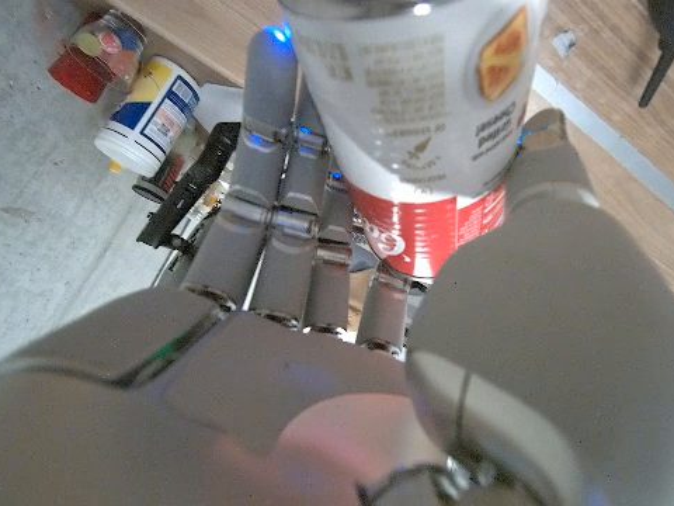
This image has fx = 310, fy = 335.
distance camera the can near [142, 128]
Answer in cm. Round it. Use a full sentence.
From the viewpoint of this photo, the can near [142, 128] is 60 centimeters away.
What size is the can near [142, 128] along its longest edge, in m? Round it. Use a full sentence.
In the real world, the longest dimension of the can near [142, 128] is about 0.22 meters.
